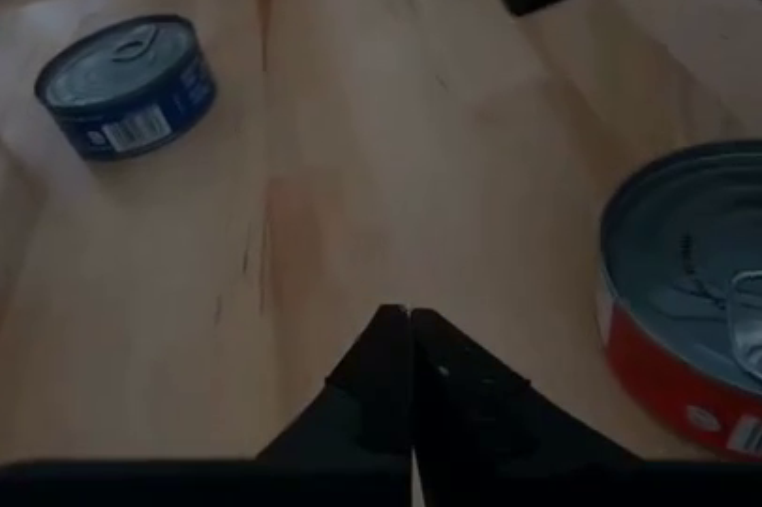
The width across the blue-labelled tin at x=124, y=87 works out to eight centimetres.
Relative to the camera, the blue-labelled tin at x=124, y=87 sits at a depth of twenty-nine centimetres.
